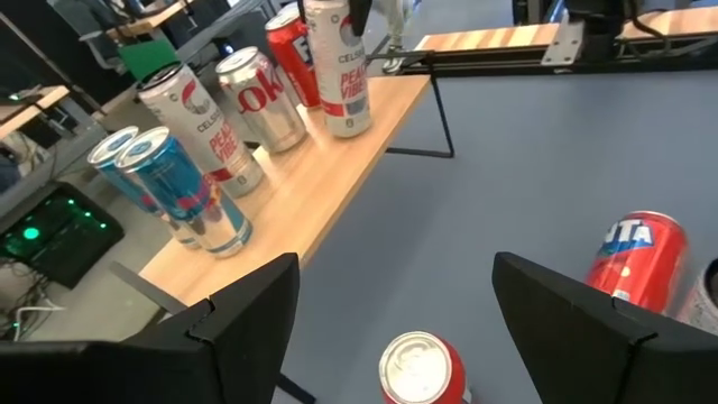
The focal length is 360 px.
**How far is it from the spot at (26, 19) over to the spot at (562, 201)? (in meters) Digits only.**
3.109

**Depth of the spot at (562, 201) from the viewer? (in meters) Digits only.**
0.450

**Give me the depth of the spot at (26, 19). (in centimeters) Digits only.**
220.4

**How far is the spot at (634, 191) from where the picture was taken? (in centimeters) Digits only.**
42.3

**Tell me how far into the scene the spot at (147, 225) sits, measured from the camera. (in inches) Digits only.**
75.8

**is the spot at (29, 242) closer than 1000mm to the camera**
No.

